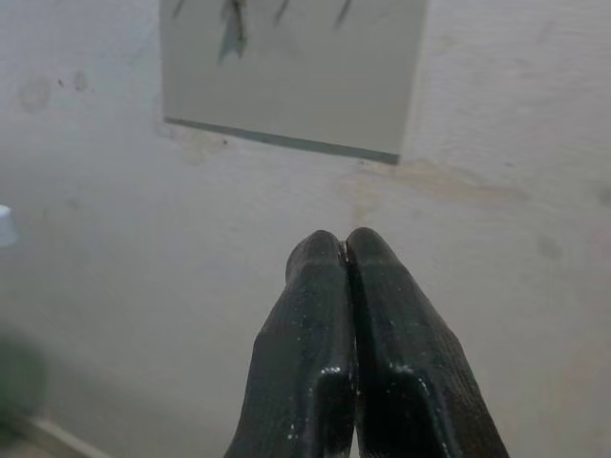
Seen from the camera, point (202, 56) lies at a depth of 0.418 meters.
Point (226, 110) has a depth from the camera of 0.426 meters.
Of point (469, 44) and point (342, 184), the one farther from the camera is point (342, 184).
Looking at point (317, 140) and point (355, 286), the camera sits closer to point (355, 286).
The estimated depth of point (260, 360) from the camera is 0.061 meters.
